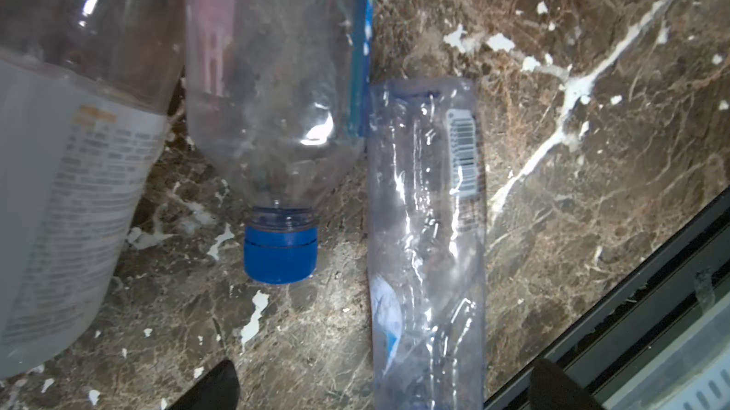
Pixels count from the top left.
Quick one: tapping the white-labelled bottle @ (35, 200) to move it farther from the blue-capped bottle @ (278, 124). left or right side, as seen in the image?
right
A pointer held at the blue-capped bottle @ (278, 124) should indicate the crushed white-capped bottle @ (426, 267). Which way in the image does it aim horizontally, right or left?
right
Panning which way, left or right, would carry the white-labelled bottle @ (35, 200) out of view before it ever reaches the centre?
right
